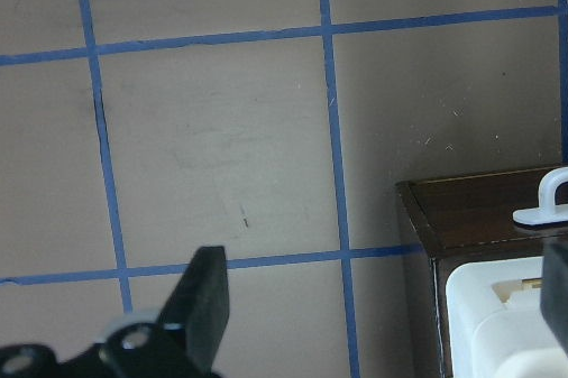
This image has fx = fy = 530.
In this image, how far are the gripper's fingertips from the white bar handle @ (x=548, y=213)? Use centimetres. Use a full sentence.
Distance from the claw tips to the white bar handle @ (x=548, y=213) is estimated at 25.9 centimeters.
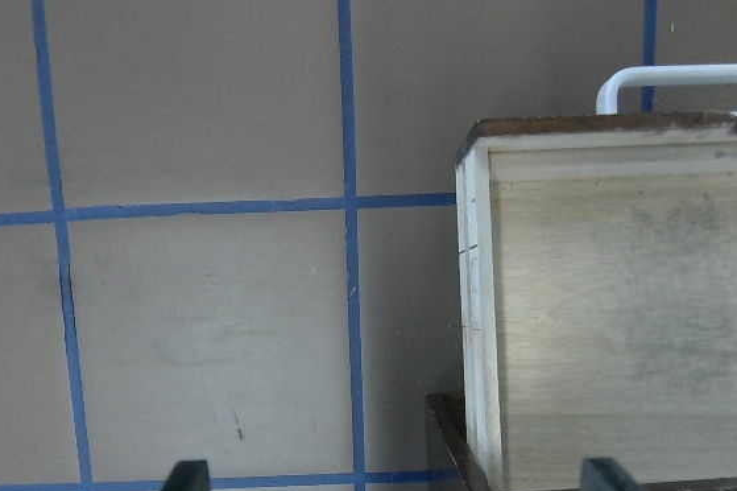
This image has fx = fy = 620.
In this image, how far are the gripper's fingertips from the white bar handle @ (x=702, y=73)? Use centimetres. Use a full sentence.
Distance from the claw tips to the white bar handle @ (x=702, y=73) is estimated at 33.0 centimeters.
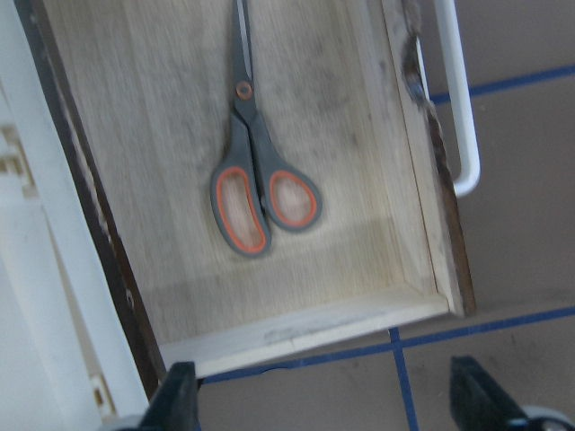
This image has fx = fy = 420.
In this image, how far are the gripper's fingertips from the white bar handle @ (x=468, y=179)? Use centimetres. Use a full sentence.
Distance from the claw tips to the white bar handle @ (x=468, y=179) is estimated at 18.5 centimeters.
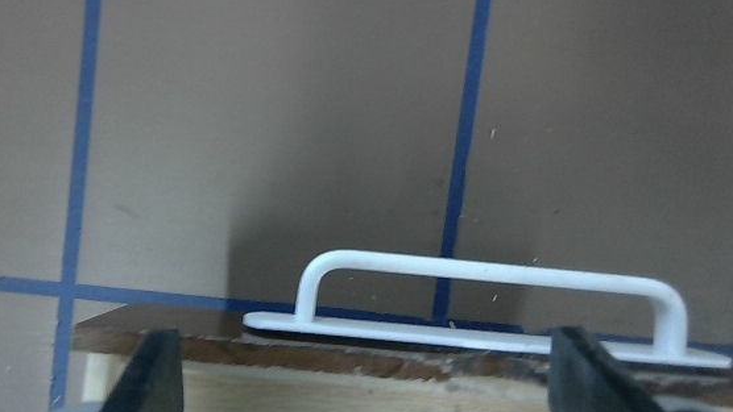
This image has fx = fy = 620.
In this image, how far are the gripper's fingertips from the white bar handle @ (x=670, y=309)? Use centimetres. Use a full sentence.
Distance from the claw tips to the white bar handle @ (x=670, y=309) is estimated at 17.2 centimeters.
